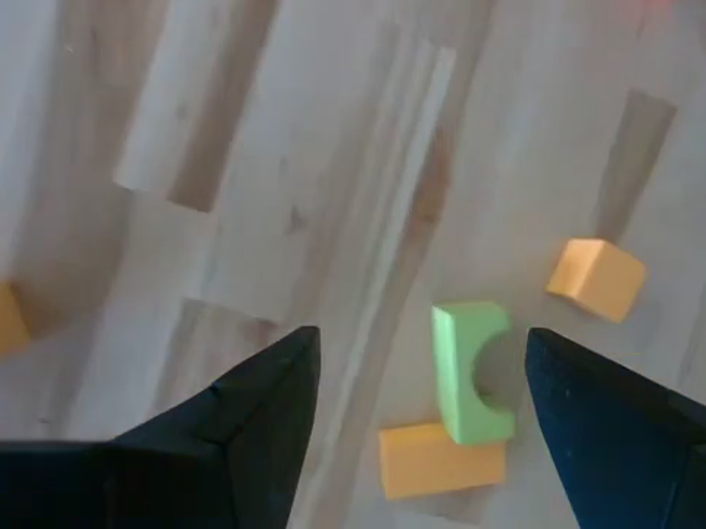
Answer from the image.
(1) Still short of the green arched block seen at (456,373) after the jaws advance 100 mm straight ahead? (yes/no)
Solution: no
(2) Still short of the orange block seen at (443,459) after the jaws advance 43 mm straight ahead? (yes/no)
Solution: yes
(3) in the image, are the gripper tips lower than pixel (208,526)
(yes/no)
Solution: no
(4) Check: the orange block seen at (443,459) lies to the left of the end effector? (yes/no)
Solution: no
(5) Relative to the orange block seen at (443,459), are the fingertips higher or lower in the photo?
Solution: higher
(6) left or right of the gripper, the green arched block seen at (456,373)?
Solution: right
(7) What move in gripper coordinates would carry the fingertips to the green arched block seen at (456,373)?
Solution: 19 mm to the right, 60 mm down and 85 mm forward
